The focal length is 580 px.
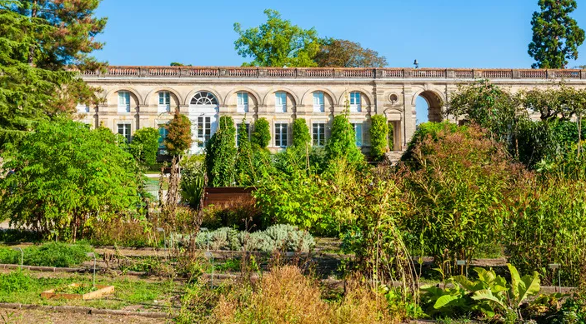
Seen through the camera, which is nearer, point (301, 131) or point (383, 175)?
point (383, 175)

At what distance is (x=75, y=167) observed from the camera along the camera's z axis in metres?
10.4

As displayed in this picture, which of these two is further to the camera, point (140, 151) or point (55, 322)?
point (140, 151)

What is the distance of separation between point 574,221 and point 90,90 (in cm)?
2196

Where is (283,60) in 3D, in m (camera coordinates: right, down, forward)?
(-0.67, -7.41, 42.43)

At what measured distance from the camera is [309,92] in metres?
35.6

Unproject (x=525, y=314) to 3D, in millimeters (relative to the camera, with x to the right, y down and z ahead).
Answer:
(2194, 1439, 5522)

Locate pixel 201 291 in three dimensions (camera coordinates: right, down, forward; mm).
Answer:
(-933, 1322, 5944)

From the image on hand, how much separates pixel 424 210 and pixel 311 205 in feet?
12.0

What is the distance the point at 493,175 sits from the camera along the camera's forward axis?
738 cm

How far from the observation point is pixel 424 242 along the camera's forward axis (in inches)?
280

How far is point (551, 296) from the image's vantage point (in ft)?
18.6

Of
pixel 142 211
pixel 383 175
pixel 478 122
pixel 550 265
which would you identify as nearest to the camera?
pixel 550 265

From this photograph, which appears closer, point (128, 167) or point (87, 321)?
point (87, 321)

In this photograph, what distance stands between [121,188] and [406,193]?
5709mm

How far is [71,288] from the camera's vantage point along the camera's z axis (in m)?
6.46

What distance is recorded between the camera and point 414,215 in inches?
275

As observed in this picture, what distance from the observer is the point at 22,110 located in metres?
19.1

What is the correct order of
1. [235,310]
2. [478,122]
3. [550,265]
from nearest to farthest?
[235,310]
[550,265]
[478,122]

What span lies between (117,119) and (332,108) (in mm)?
12916

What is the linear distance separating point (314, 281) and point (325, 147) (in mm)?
11626

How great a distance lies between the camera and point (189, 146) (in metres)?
33.0

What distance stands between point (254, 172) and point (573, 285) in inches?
311
